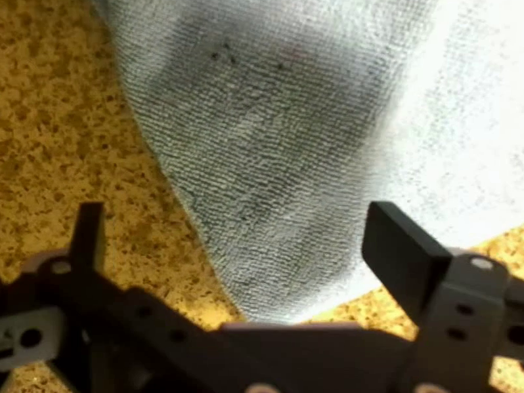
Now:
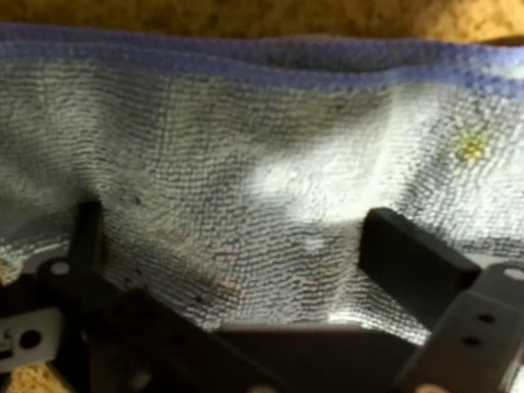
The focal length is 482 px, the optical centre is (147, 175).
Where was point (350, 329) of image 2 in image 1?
on the gripper
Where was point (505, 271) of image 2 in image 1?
on the gripper
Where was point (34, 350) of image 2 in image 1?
on the gripper
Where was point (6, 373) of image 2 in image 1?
on the gripper
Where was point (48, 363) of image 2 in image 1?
on the gripper
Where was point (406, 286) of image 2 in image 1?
on the gripper
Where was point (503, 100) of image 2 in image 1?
out of view
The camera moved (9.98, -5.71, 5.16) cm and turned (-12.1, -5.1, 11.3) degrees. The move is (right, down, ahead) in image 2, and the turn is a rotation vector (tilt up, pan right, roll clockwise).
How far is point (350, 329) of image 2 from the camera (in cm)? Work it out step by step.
Match in image 1: it moves with the camera, so can't triangulate
Depth by eye ≈ 9.7 cm
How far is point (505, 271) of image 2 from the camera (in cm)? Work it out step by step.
Match in image 1: it moves with the camera, so can't triangulate
Depth by eye ≈ 11.5 cm
